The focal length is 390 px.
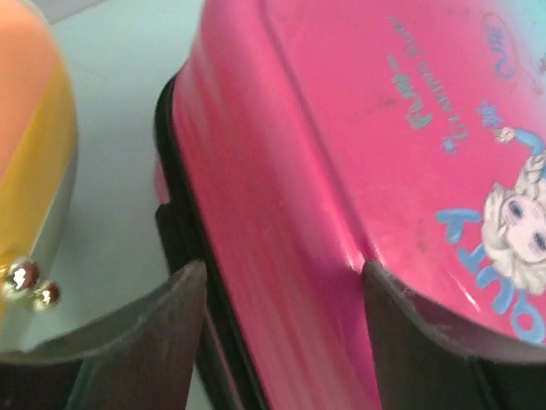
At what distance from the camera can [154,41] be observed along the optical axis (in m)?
0.417

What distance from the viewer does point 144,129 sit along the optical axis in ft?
1.250

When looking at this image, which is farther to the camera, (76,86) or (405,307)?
(76,86)

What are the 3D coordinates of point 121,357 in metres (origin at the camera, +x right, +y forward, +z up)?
(-0.029, 0.074, -0.029)

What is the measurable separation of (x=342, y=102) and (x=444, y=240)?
8.1 centimetres

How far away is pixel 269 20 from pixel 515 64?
165 millimetres

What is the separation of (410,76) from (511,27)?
10.5 cm

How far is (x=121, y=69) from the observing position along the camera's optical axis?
392mm

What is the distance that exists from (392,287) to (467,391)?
5.0 centimetres

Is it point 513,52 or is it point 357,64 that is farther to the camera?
point 513,52

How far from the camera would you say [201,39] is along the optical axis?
0.176 m

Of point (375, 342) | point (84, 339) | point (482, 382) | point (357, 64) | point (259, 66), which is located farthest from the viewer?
point (357, 64)

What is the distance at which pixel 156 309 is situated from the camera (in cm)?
9.7

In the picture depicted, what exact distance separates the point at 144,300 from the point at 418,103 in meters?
0.166

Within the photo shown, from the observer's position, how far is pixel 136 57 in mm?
403

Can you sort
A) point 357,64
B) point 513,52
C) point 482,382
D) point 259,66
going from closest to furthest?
point 482,382 → point 259,66 → point 357,64 → point 513,52

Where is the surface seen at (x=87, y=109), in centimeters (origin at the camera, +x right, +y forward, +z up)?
(-17.2, 36.7, 8.8)

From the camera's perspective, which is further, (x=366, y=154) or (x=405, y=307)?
(x=366, y=154)

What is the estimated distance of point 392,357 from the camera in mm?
103

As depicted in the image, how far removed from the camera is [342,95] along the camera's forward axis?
0.183 metres

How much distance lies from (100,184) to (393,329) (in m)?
0.314

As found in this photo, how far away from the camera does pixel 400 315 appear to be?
3.77 inches

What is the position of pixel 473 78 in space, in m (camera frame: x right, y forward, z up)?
(0.115, 0.219, 0.072)
